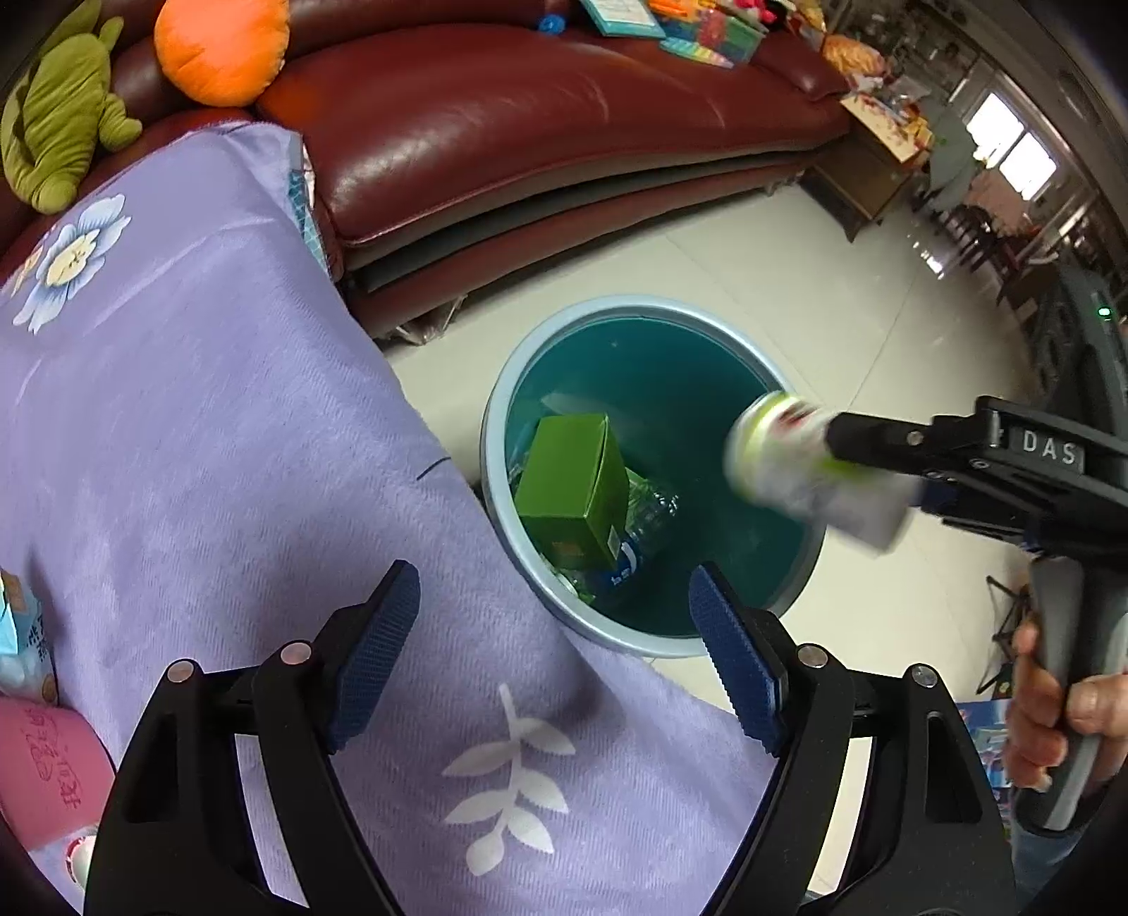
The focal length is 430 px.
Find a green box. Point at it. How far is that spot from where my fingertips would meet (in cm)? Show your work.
Where the fingertips would meet: at (550, 570), depth: about 13.1 cm
Green box: at (569, 497), depth: about 30.6 cm
Forward = object depth - fingertip depth = 30.6 - 13.1 = 17.5 cm
Right of the fingertips: about 1.3 cm
Down from the fingertips: about -0.7 cm
Total distance = sqrt(forward^2 + right^2 + down^2) = sqrt(17.5^2 + 1.3^2 + (-0.7)^2) = 17.6 cm
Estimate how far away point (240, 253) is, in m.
0.164
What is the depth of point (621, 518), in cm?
36.8
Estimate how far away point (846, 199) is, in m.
1.206
